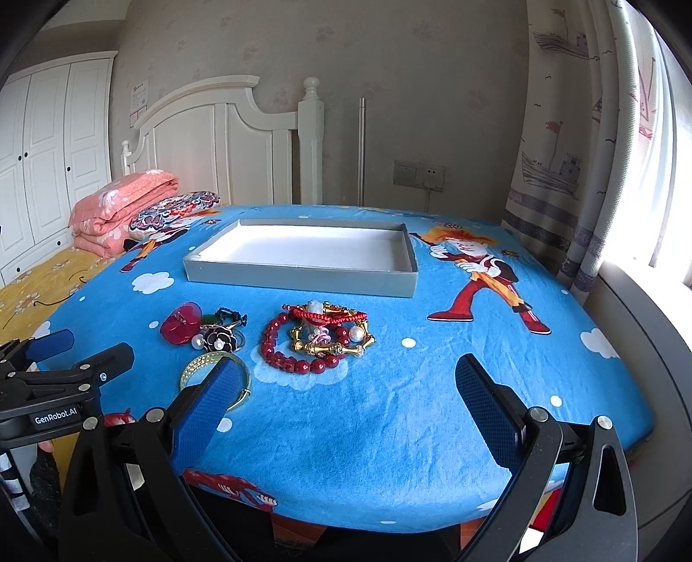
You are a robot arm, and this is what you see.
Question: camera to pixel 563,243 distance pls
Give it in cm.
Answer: 46.0 centimeters

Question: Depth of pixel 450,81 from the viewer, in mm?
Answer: 644 millimeters

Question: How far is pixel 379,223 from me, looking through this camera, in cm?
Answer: 42.9 centimeters

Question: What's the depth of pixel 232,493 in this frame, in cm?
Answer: 11.4 centimeters

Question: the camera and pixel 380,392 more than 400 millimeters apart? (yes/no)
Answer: No

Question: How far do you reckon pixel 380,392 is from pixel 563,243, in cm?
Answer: 57.1 centimeters

